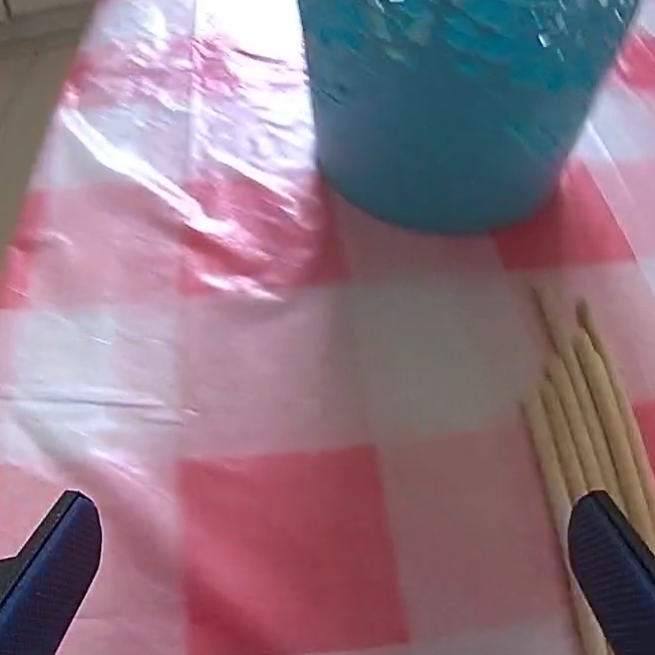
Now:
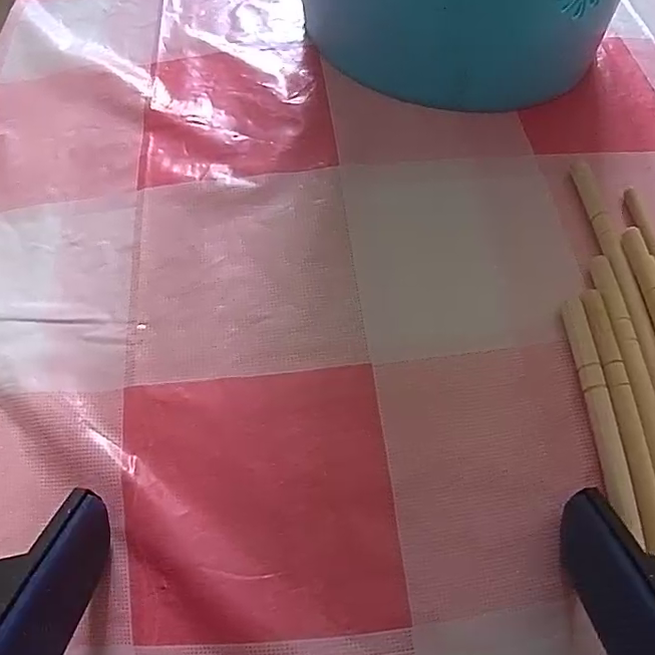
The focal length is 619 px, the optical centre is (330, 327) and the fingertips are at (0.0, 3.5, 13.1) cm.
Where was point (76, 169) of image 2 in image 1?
[125, 274]
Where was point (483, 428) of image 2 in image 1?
[464, 491]
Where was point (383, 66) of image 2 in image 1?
[383, 198]
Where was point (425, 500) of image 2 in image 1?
[420, 546]
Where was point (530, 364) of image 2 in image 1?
[501, 442]
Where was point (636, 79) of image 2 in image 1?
[593, 198]
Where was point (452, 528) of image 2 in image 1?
[442, 567]
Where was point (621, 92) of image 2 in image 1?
[580, 211]
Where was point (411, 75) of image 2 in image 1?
[405, 206]
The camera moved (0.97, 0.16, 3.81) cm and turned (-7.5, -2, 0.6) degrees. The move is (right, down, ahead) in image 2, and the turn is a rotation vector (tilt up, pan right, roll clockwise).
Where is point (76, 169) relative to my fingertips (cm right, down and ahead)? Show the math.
Same point in image 1: (125, 274)
Lens distortion: too large to triangulate
Estimated depth ≈ 16.1 cm
Right of the camera ≈ -7.2 cm
Down from the camera ≈ -4.5 cm
Offset = (right, down, depth) − fingertips = (-7.2, -4.5, 16.1) − (0.0, 3.5, 13.1) = (-7.2, -8.0, 3.0) cm
Between the fingers? no
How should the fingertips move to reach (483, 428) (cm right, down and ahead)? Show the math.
Same point in image 1: (464, 491)
Lens distortion: too large to triangulate
Estimated depth ≈ 12.6 cm
Right of the camera = (x − centre x) × depth ÷ focal length = (483 − 330) × 12.6 ÷ 619 = 3.1 cm
Down from the camera = (y − centre y) × depth ÷ focal length = (428 − 327) × 12.6 ÷ 619 = 2.1 cm
Offset = (right, down, depth) − fingertips = (3.1, 2.1, 12.6) − (0.0, 3.5, 13.1) = (3.1, -1.4, -0.5) cm
Between the fingers? maybe
